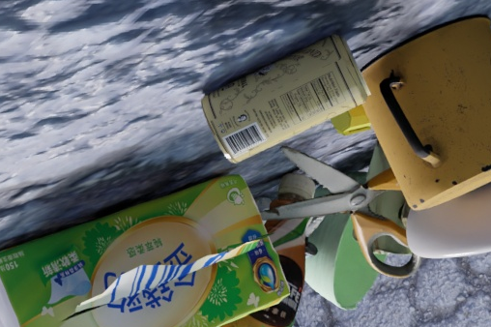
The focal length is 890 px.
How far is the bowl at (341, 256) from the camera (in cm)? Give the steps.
Edge pixels: (341, 213), (341, 309)
Actual size ≈ 10.2 cm
Size in pixels = 309 - 213 = 96 px
Depth = focal length · actual size / size in pixels = 890 · 10.2 / 96 = 94.6 cm
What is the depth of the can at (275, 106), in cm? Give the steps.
Edge pixels: (212, 133), (357, 64)
Actual size ≈ 8.2 cm
Size in pixels = √((357 - 212)² + (133 - 64)²) = 161 px
Depth = focal length · actual size / size in pixels = 890 · 8.2 / 161 = 45.3 cm
